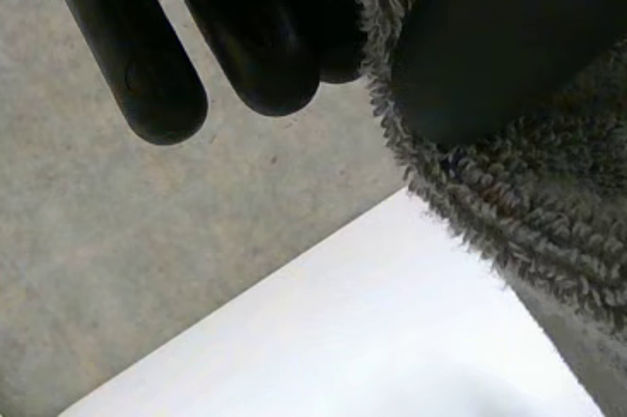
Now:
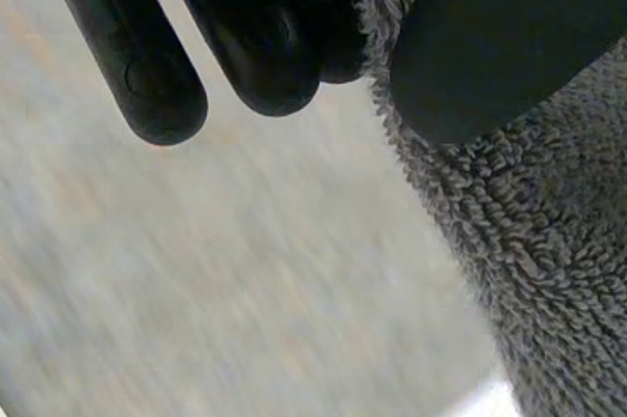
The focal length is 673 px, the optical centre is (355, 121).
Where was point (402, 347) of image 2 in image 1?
[277, 170]
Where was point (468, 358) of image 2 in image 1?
[346, 184]
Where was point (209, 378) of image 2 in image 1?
[69, 190]
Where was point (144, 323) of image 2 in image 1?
out of view
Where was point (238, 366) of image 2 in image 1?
[101, 180]
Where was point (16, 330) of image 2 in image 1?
out of view
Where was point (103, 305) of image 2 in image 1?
out of view
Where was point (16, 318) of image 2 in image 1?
out of view
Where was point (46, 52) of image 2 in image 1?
out of view
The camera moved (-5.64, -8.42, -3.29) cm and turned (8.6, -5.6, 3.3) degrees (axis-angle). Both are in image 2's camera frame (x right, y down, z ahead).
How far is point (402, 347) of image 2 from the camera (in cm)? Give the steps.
In image 1: (277, 170)
Lens distortion: small
Without the rotation = (277, 170) rotated by (-8.6, 5.6, -3.3) degrees = (348, 275)
Parallax in y = 275 - 347 = -72 px
Pixels from centre = 275 - 121 = 154 px
Depth = (focal length × move down - pixels from centre × move ahead) / parallax = (673 × (-8.42) - 154 × (-3.29)) / (-72) = (-5666.66 - (-506.66)) / (-72) = -5160 / (-72) = 71.7 cm
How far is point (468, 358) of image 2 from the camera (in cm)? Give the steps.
In image 1: (346, 184)
Lens distortion: small
Without the rotation = (346, 184) rotated by (-8.6, 5.6, -3.3) degrees = (419, 287)
Parallax in y = 287 - 358 = -71 px
Pixels from centre = 287 - 121 = 166 px
Depth = (focal length × move down - pixels from centre × move ahead) / parallax = (673 × (-8.42) - 166 × (-3.29)) / (-71) = (-5666.66 - (-546.14)) / (-71) = -5120.52 / (-71) = 72.1 cm
